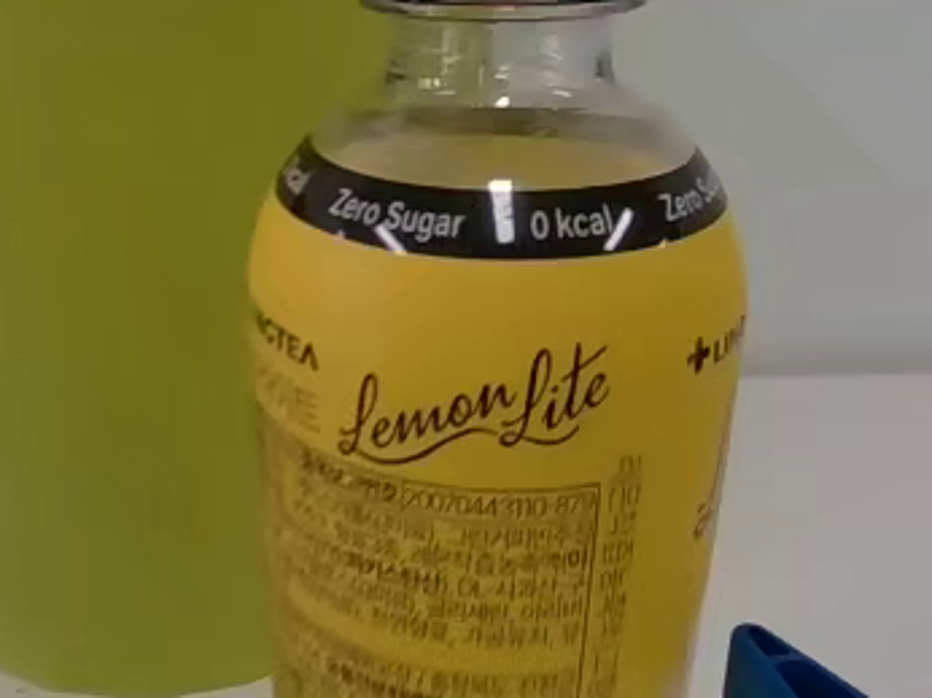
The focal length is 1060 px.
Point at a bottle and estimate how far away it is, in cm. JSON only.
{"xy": [496, 354], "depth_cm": 10.9}
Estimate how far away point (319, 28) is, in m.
0.21
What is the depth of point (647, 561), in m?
0.12
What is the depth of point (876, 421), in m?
0.40
